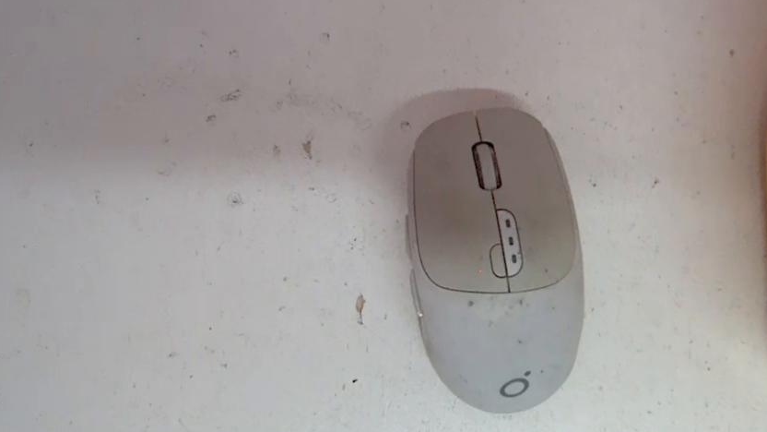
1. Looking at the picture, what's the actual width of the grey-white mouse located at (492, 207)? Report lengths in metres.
0.060
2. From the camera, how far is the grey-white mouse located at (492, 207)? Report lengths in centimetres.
21.9
